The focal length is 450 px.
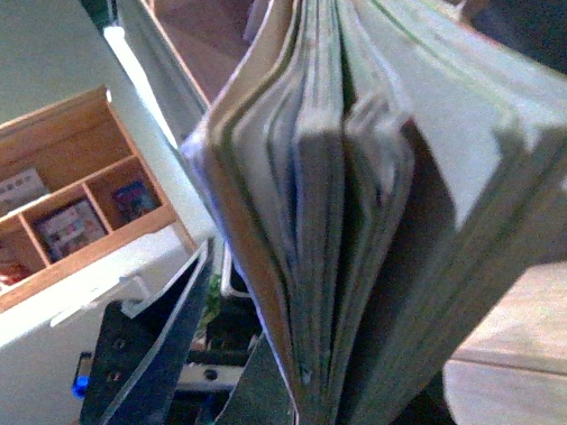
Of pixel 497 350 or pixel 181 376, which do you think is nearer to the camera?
pixel 181 376

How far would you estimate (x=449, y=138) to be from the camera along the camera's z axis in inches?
2.53

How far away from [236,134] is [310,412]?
0.044 m

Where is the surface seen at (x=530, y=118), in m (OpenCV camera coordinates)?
(0.033, -0.013, 0.060)

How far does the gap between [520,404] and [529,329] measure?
79mm

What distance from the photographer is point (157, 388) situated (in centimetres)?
19.2

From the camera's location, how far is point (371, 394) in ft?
0.222

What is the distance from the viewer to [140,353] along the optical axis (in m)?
0.196

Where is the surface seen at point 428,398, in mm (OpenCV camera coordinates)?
(22, 28, 68)

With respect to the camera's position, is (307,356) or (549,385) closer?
(307,356)

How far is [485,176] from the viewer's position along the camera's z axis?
2.41 inches

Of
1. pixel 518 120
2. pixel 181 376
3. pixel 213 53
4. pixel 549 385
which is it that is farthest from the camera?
pixel 213 53

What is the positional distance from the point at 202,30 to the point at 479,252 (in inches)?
32.39

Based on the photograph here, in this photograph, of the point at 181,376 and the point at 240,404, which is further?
the point at 181,376

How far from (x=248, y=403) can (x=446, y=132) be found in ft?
0.162

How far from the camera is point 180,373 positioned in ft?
0.642

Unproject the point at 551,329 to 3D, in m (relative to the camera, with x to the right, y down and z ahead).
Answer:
(0.260, 0.113, 0.435)

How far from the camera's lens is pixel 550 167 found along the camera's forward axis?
0.201 feet

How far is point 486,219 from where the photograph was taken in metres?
0.063

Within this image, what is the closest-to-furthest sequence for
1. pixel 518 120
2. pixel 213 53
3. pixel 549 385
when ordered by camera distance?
pixel 518 120 < pixel 549 385 < pixel 213 53

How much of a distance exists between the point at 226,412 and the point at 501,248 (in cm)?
4.7

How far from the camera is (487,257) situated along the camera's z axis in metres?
0.066

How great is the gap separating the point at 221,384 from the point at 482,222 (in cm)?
17.3
